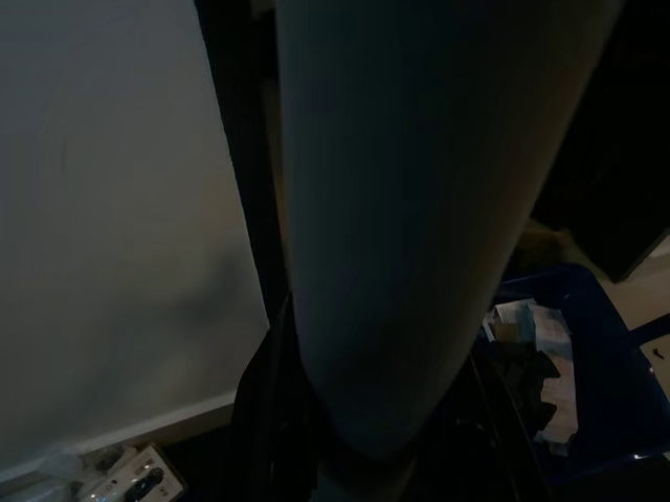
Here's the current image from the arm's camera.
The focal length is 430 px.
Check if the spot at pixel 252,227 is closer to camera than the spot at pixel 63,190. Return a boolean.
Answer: false
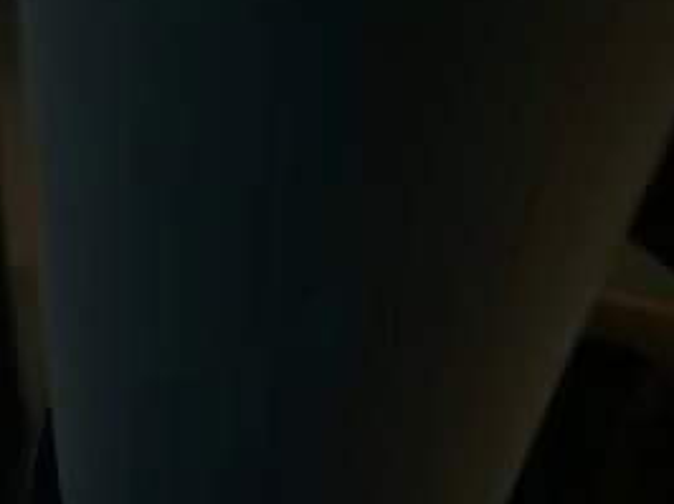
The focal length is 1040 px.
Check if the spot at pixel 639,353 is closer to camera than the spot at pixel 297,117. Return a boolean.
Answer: false
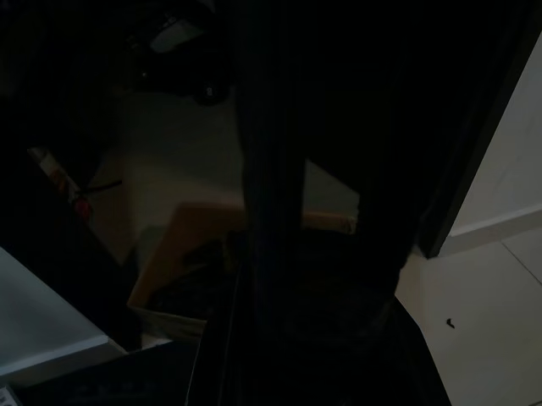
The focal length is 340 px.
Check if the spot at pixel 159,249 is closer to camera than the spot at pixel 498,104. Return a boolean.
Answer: false
